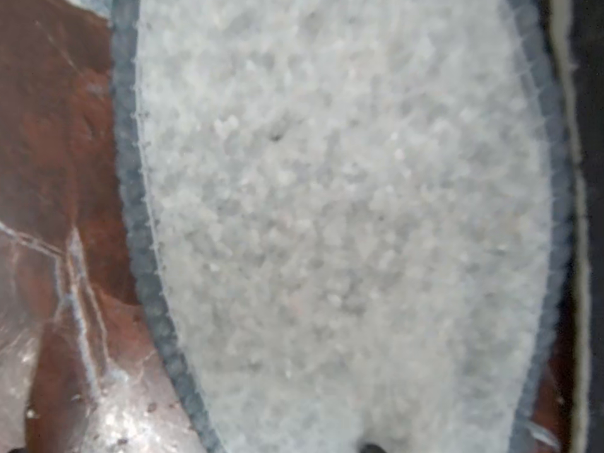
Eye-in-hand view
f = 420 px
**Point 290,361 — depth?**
88 mm

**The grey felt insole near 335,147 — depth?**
79 mm

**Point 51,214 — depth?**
75 mm

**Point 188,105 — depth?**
71 mm

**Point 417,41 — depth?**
78 mm

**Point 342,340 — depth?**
89 mm

